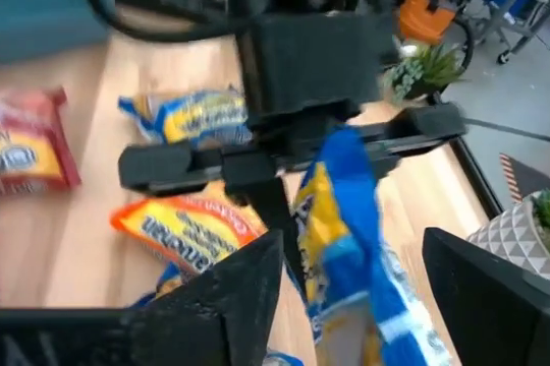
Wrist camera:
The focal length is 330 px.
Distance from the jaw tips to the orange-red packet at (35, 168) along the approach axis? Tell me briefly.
The orange-red packet at (35, 168) is 156 mm ahead.
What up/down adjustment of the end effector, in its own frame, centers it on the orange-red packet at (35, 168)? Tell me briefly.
Go 24 mm down.
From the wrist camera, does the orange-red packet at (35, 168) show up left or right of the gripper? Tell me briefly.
That's left.
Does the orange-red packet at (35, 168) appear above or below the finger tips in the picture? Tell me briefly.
In the picture, the orange-red packet at (35, 168) is above the finger tips.
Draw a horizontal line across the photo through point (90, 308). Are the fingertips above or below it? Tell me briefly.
The fingertips appear above point (90, 308) in the photo.
